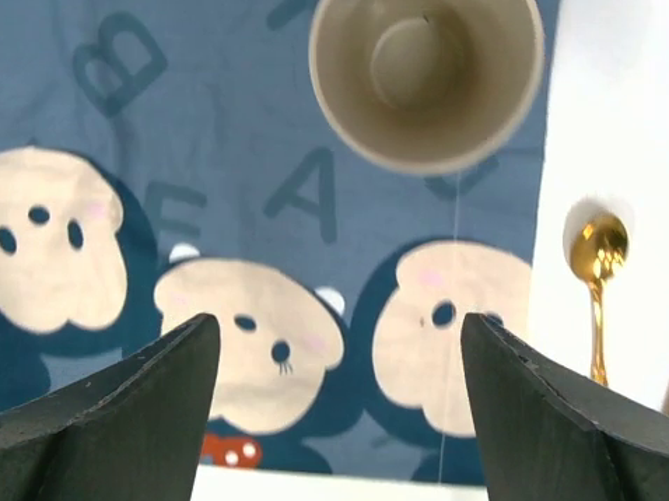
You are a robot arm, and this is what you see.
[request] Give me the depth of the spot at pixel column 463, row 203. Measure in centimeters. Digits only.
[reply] 34.2
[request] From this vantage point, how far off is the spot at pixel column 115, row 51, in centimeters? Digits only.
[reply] 34.2
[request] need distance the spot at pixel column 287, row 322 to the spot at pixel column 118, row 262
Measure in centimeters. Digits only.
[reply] 12.3
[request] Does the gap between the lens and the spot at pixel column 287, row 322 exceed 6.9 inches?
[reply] yes
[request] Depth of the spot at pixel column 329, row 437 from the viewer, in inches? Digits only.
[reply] 15.8
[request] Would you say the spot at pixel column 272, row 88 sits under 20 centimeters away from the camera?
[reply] no
